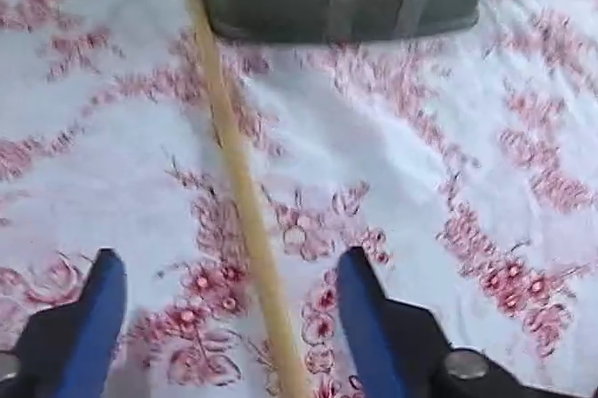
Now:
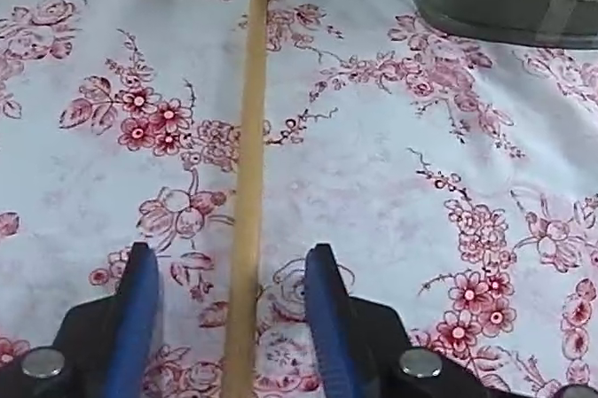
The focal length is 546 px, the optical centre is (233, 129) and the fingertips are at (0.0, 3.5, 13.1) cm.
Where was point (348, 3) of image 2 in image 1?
[137, 24]
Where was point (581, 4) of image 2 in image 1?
[366, 0]
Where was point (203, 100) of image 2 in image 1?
out of view
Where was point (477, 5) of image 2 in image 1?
[254, 12]
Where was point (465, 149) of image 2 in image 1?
[220, 149]
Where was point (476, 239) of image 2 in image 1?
[216, 231]
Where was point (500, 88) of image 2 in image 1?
[272, 89]
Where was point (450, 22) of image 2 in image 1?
[233, 31]
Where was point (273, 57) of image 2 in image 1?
[59, 79]
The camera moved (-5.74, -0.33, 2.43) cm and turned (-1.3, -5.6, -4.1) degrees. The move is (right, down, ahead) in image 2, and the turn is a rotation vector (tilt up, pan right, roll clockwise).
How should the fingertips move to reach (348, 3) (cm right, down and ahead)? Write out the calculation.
In image 1: (137, 24)
Lens distortion: small
With the camera's turn undone = (137, 24) rotated by (1.3, 5.6, 4.1) degrees = (199, 8)
Shift in x = 199 - 348 = -149 px
Pixels from centre = 199 - 233 = -34 px
Depth = (focal length * move right - pixels from centre * move ahead) / shift = (546 * (-5.74) - (-34) * 2.43) / (-149) = (-3134.04 - (-82.62)) / (-149) = -3051.42 / (-149) = 20.5 cm
Right of the camera ≈ 4.4 cm
Down from the camera ≈ -4.9 cm
Offset = (right, down, depth) - fingertips = (4.4, -4.9, 20.5) - (0.0, 3.5, 13.1) = (4.4, -8.4, 7.4) cm
Between the fingers? no
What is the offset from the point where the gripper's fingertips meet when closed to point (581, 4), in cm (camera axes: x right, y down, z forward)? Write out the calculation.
In image 1: (366, 0)
Lens distortion: too large to triangulate
Depth ≈ 17.4 cm
Right of the camera ≈ 13.3 cm
Down from the camera ≈ -4.8 cm
Offset = (right, down, depth) - fingertips = (13.3, -4.8, 17.4) - (0.0, 3.5, 13.1) = (13.3, -8.3, 4.3) cm
Between the fingers? no
